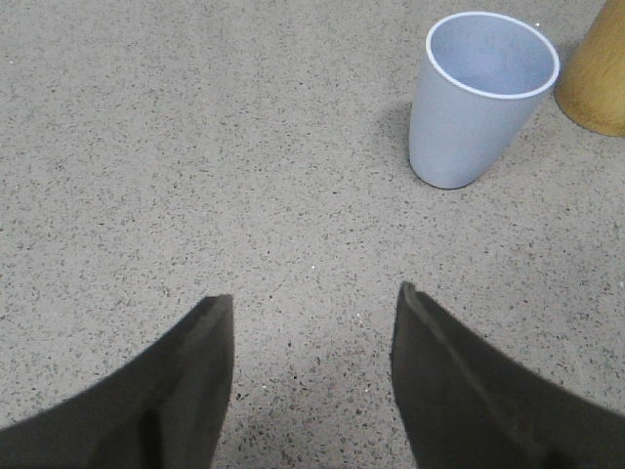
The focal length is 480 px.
From which side should air be blown at the bamboo cylinder at (591, 85) to move it away from the photo's middle, right or left? -> left
Suppose the picture is reflected across a vertical line. Would the bamboo cylinder at (591, 85) then sit to the left or right of the matte light blue-grey tumbler cup at (489, 68)? -> left
